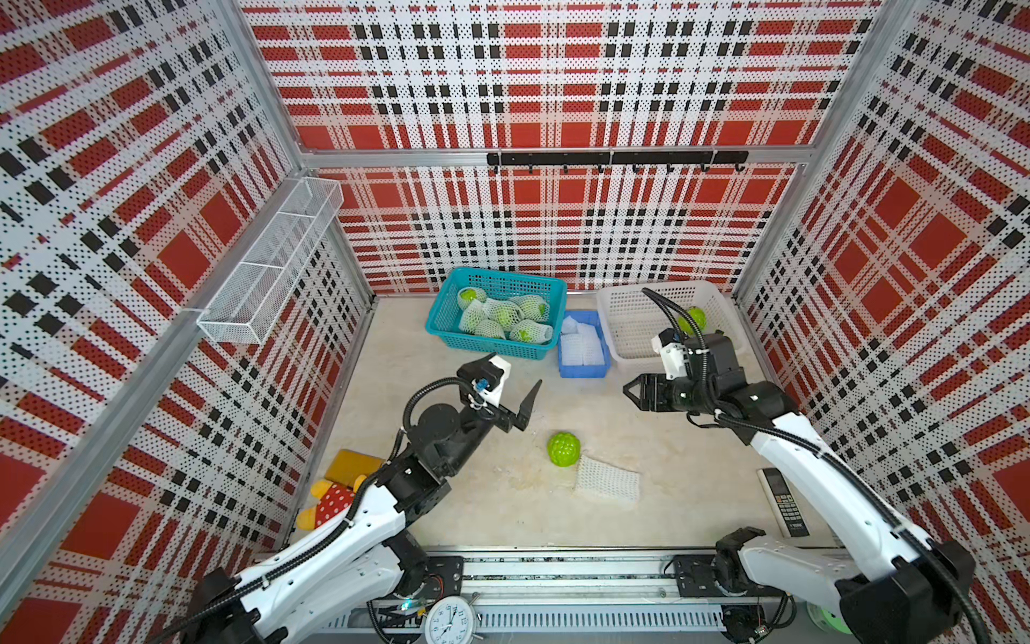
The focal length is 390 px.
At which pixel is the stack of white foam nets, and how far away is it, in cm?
(580, 344), 105.8 cm
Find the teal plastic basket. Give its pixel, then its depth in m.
(443, 315), 1.102 m
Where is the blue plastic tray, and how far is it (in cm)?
(590, 317), 112.4 cm
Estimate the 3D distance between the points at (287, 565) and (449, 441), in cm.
21.7
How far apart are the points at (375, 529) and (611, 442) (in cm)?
57.9
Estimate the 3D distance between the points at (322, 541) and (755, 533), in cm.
65.8
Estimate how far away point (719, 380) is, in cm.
57.4
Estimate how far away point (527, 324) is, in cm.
105.2
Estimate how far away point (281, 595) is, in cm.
42.5
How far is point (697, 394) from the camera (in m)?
0.62
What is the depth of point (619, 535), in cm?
80.6
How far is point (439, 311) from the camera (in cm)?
107.9
